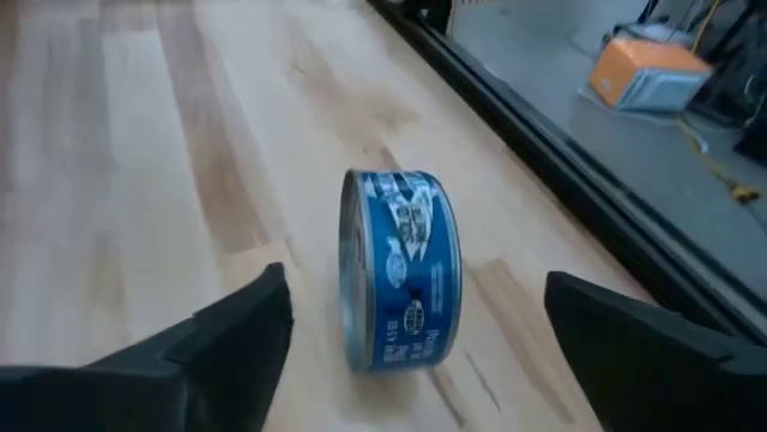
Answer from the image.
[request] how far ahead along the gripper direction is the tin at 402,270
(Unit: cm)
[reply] 2.0 centimeters
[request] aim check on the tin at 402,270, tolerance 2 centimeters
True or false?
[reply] true
